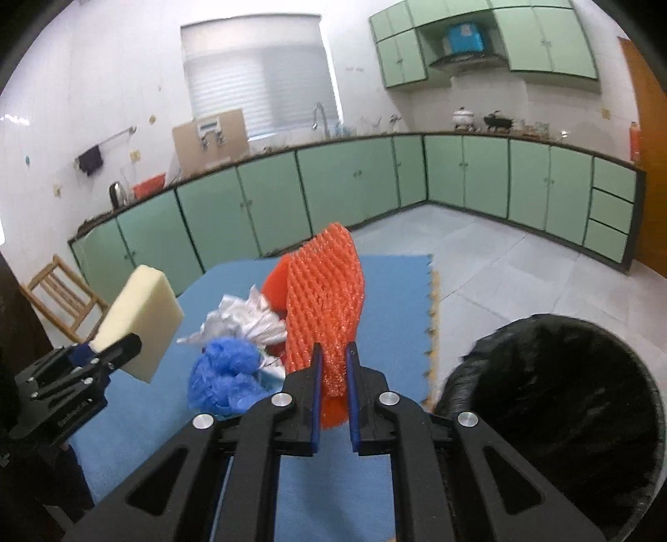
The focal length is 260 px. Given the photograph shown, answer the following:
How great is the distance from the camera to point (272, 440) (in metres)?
0.059

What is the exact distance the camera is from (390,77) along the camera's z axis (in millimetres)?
2133

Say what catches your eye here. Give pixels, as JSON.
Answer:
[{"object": "orange foam net", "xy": [325, 292]}, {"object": "black trash bin", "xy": [555, 400]}]

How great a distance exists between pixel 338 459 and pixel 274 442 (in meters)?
0.187

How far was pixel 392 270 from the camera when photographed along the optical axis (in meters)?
0.473

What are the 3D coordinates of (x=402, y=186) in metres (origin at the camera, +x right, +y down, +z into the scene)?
(0.662, -0.937, 2.272)

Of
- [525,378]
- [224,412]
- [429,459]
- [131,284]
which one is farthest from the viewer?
[525,378]

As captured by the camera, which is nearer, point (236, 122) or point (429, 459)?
point (429, 459)

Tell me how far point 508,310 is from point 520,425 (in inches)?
34.96

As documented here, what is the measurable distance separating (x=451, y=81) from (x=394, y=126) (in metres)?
0.931

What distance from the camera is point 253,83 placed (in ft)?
5.483

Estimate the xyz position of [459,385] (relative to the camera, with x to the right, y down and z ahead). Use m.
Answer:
(0.126, 0.103, 0.221)

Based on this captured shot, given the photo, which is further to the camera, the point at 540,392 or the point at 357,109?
the point at 357,109

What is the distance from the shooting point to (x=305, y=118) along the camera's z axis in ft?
6.743

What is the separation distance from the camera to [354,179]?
1975mm

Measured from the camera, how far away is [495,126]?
161.2 cm

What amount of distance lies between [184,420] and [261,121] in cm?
233.0

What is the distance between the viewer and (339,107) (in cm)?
216.6
